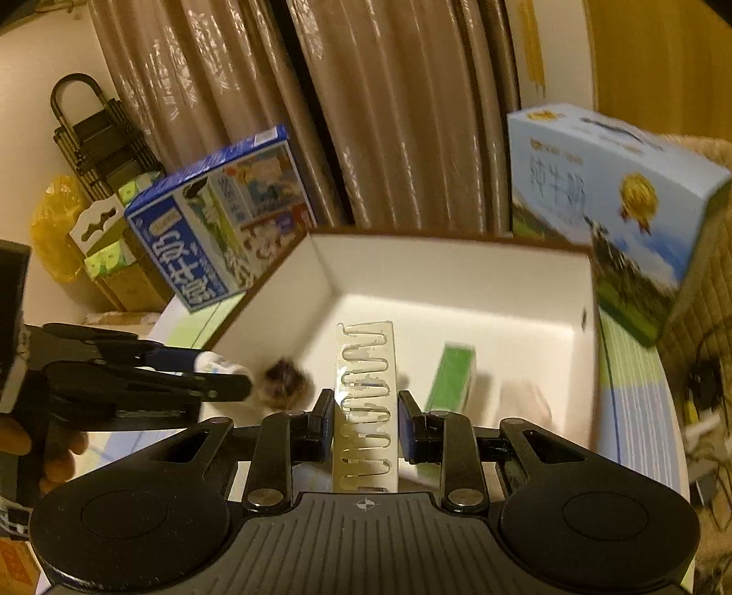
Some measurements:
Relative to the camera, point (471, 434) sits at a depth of 8.3cm.
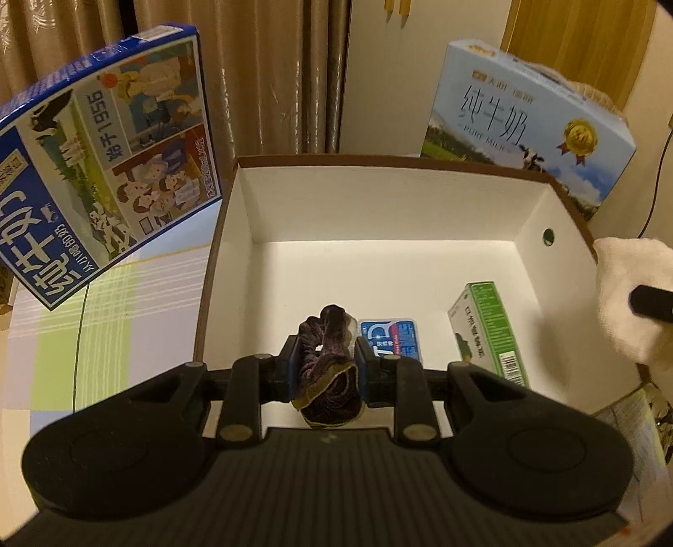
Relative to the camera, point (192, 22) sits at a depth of 79.7cm.
